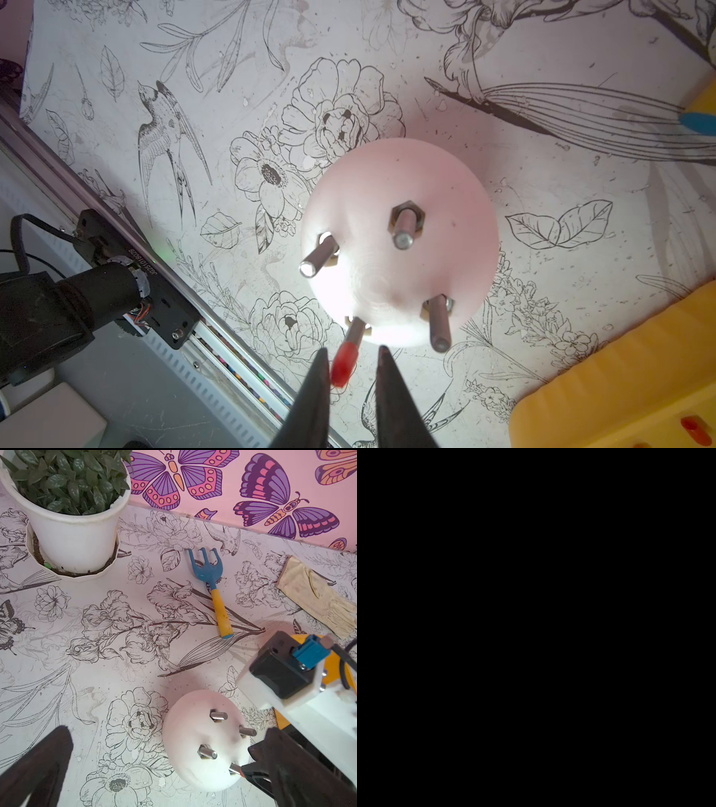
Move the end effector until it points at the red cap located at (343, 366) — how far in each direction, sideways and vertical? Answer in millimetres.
left: 4 mm / down: 1 mm
